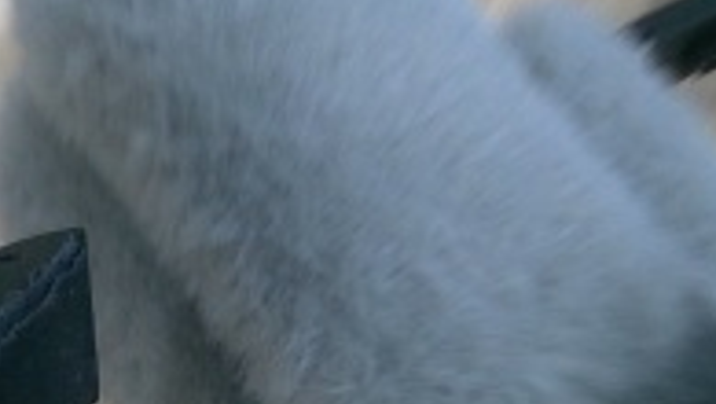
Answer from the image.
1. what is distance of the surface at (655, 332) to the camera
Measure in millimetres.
95
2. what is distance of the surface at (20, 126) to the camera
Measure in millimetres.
161
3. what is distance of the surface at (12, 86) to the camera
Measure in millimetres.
170
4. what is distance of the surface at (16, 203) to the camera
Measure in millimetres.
155
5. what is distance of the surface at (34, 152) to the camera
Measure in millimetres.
154
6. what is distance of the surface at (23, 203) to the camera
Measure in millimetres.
154
